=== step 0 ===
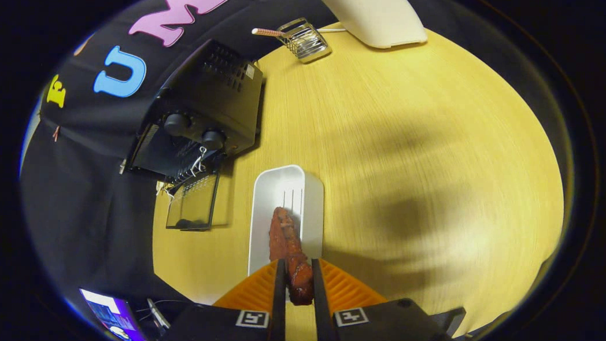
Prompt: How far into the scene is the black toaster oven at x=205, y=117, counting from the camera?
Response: The camera sees the black toaster oven at x=205, y=117 at a depth of 0.237 metres.

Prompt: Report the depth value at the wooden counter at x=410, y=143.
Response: The distance between the camera and the wooden counter at x=410, y=143 comes out to 0.193 metres.

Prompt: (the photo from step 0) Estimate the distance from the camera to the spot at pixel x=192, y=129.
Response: The estimated depth of the spot at pixel x=192, y=129 from the camera is 0.244 metres.

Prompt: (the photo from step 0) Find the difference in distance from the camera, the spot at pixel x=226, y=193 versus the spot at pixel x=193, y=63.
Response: Along the depth axis, the spot at pixel x=226, y=193 lies beyond the spot at pixel x=193, y=63 by 0.117 metres.

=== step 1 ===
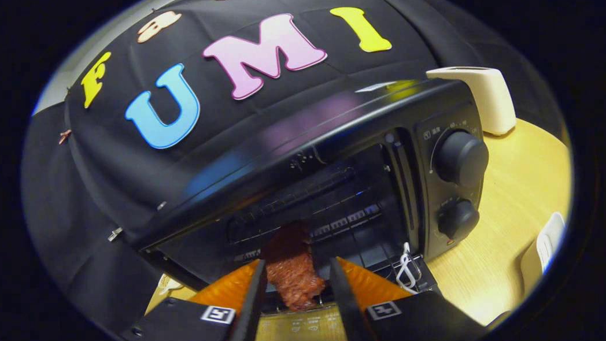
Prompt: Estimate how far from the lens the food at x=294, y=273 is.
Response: The image puts the food at x=294, y=273 at a depth of 0.134 metres.

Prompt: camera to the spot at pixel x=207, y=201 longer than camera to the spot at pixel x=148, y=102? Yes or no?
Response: No.

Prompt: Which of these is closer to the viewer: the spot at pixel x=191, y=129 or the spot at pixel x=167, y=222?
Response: Looking at the spot at pixel x=191, y=129 and the spot at pixel x=167, y=222, the camera sits closer to the spot at pixel x=167, y=222.

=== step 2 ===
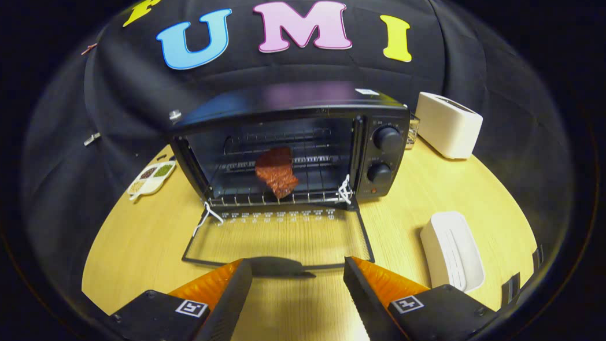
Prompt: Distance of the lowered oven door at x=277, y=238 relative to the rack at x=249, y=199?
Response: The distance separating the rack at x=249, y=199 and the lowered oven door at x=277, y=238 is roughly 0.082 metres.

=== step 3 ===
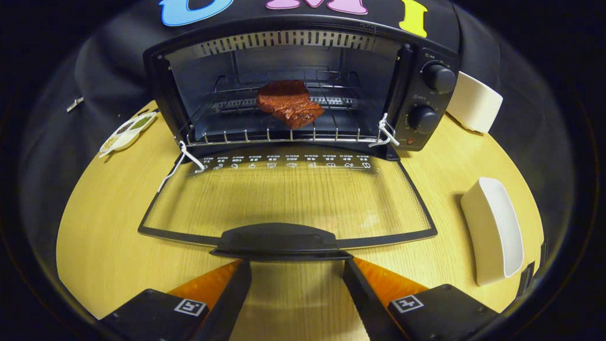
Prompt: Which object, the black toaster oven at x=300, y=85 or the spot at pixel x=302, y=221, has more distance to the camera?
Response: Of the black toaster oven at x=300, y=85 and the spot at pixel x=302, y=221, the more distant from the viewpoint is the black toaster oven at x=300, y=85.

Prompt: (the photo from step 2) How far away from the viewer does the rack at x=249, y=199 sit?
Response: The depth of the rack at x=249, y=199 is 0.278 metres.

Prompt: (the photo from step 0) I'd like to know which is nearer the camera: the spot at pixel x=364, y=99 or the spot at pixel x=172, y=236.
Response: Of the two, the spot at pixel x=364, y=99 and the spot at pixel x=172, y=236, the one nearest the camera is the spot at pixel x=364, y=99.

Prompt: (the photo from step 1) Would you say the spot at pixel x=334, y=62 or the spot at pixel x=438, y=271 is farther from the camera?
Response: For the spot at pixel x=334, y=62 versus the spot at pixel x=438, y=271, the deeper object is the spot at pixel x=334, y=62.

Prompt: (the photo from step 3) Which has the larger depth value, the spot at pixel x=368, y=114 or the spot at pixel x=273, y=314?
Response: For the spot at pixel x=368, y=114 versus the spot at pixel x=273, y=314, the deeper object is the spot at pixel x=368, y=114.

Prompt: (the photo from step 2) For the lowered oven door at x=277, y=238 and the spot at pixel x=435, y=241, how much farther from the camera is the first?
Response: How much farther the lowered oven door at x=277, y=238 is than the spot at pixel x=435, y=241 from the camera: 0.072 metres.

